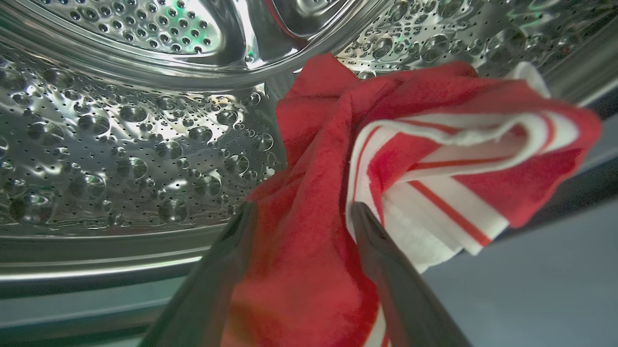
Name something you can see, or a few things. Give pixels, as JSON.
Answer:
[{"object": "drum", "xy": [121, 145]}]

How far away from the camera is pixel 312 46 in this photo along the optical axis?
1.044 feet

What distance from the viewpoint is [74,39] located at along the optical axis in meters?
0.223

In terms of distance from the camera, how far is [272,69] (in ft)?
1.062
